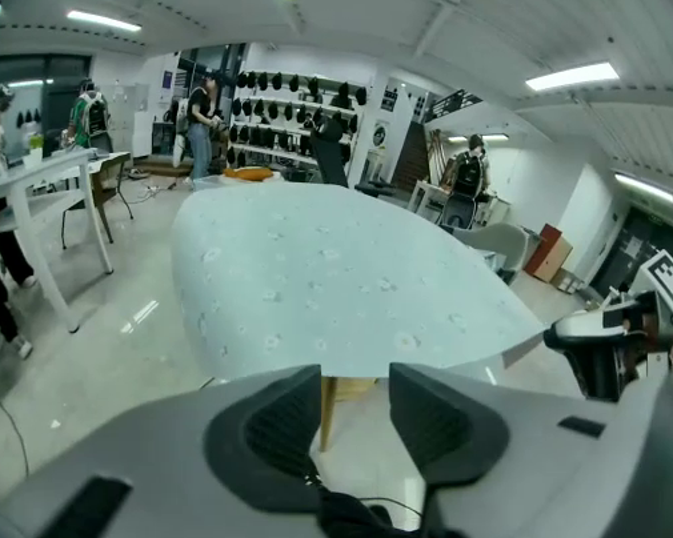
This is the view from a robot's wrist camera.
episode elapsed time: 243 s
How far into the scene is the worktop at 340,282, counting from the camera? Reply in plain English.
Somewhere near 21.4 cm.
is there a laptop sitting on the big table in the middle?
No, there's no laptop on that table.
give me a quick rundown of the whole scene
It's a bright indoor workspace seen through a wide-angle lens, with a pale, flower-patterned table in the middle and dark gripper fingers at the bottom. Several people are standing around the room, some with gear on their backs. Shelves holding rows of dark items line the back wall, and there are strip lights on the ceiling.
How far is the point at 201,195 from where the picture was taken? Reply in plain English.
I'd estimate 34.2 cm.
What's the distance to the point at 373,318 from the camera position? Reply in plain English.
About 18.3 cm from the camera.
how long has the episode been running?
It has been running for 243 s.
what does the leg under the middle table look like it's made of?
Light-coloured wood
The point at 263,112 closer than the point at 415,341? Yes or no?
No.
